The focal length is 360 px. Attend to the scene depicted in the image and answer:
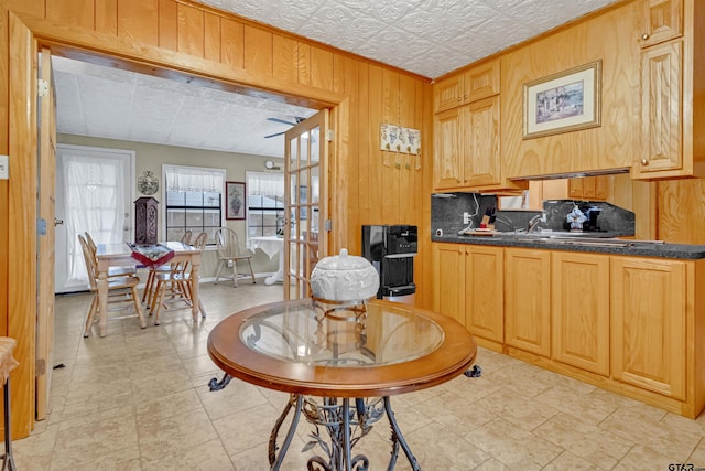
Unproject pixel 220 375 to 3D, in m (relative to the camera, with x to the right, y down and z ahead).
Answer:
(-0.89, 0.95, 2.46)

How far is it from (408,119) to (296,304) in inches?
85.0

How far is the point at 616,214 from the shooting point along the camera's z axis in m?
3.56

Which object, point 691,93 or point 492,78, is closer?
point 691,93

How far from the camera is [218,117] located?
14.3ft

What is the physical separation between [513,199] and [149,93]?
380cm

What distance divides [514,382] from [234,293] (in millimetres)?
3975

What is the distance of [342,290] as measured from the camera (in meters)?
1.17

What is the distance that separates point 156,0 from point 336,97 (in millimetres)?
1210

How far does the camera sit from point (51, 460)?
1.54 metres

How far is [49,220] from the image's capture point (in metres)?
2.03

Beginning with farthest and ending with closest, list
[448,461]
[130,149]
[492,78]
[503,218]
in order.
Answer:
[130,149] > [503,218] > [492,78] > [448,461]

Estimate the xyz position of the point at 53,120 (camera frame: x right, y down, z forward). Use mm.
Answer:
(-1913, -733, 2324)

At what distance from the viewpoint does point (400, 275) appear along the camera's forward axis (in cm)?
291

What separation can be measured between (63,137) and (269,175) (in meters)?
3.02

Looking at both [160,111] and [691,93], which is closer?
[691,93]

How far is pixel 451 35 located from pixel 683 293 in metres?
2.04

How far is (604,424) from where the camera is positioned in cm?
180

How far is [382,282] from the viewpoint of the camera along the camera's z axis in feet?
9.25

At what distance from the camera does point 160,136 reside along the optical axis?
524 centimetres

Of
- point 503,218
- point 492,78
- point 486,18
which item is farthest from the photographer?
point 503,218

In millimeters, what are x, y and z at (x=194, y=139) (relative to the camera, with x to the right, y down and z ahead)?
(-2371, -1437, 5449)

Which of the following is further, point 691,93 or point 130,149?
point 130,149
